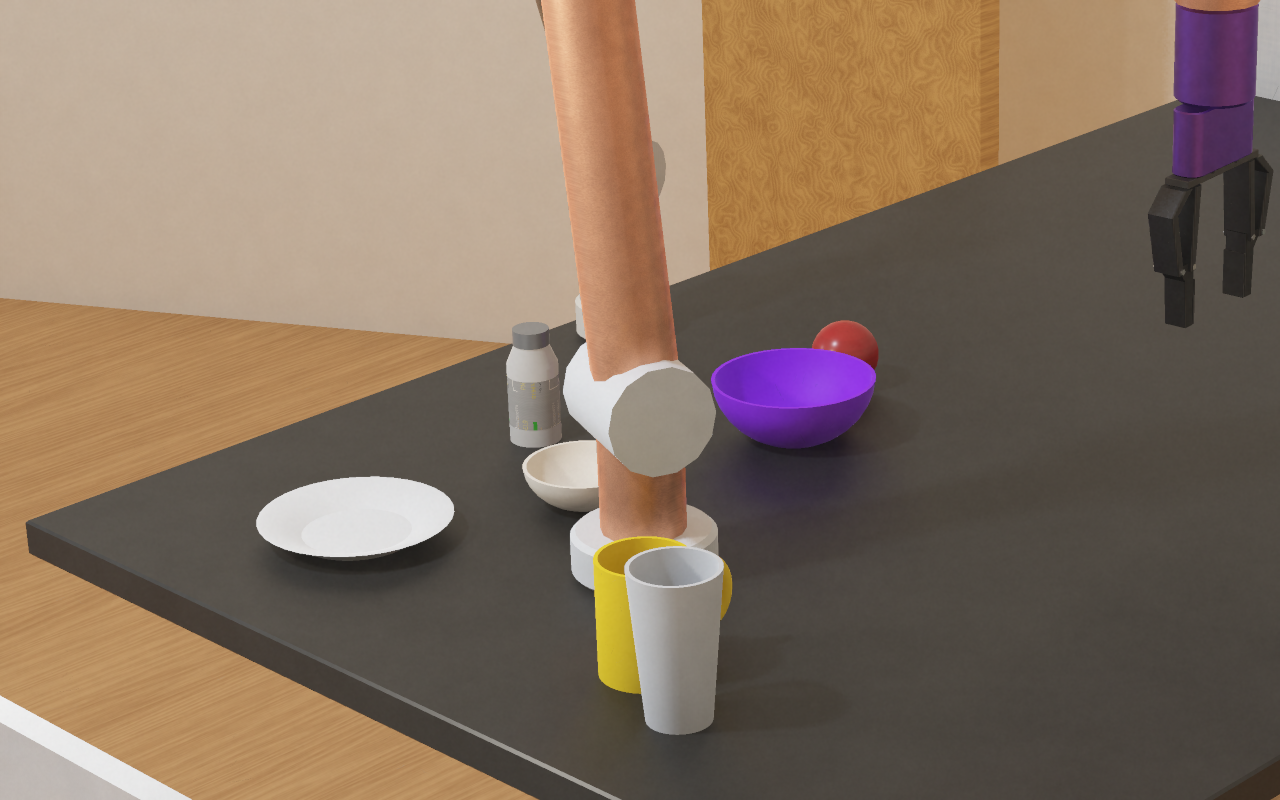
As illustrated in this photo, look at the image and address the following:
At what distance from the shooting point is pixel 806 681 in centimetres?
220.1

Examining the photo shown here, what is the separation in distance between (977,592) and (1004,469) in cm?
22.8

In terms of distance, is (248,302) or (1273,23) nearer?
(1273,23)

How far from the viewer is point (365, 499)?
250.1 centimetres

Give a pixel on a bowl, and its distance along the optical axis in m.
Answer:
[793, 395], 2.652 m

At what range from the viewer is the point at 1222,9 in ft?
7.792

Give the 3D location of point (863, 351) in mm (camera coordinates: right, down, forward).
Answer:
(186, -40, 2675)

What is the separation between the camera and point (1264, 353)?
2.743 metres

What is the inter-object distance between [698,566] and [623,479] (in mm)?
195

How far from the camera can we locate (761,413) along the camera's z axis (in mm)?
2542

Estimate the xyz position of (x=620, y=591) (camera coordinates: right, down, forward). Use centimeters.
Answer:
(-1.3, 12.9, 216.8)

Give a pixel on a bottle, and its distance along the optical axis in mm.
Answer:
[533,387], 2588 mm

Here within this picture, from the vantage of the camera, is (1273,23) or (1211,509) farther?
(1273,23)

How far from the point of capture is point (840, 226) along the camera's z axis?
3097 mm

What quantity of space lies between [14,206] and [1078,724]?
3532mm

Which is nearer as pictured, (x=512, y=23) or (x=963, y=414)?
(x=963, y=414)

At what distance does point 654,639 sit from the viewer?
2.107 metres

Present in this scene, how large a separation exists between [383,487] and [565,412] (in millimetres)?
226

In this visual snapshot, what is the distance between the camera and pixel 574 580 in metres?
2.368
